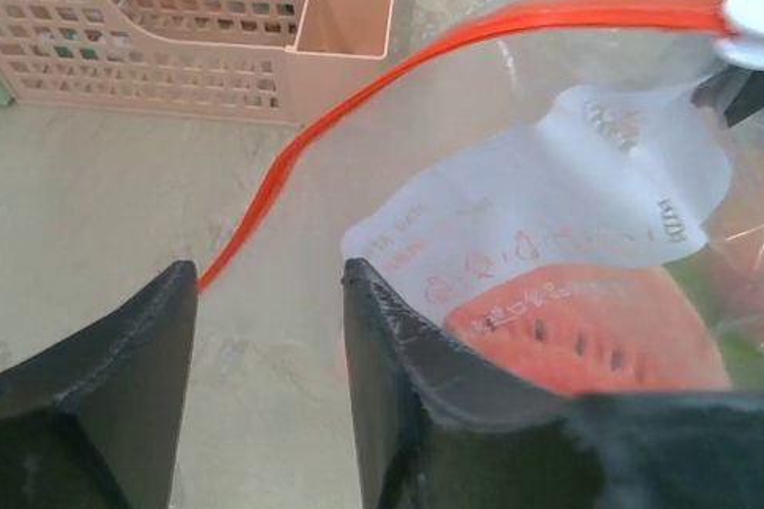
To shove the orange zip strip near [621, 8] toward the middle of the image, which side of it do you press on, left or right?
right
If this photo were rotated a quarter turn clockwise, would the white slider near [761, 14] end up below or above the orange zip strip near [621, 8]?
below
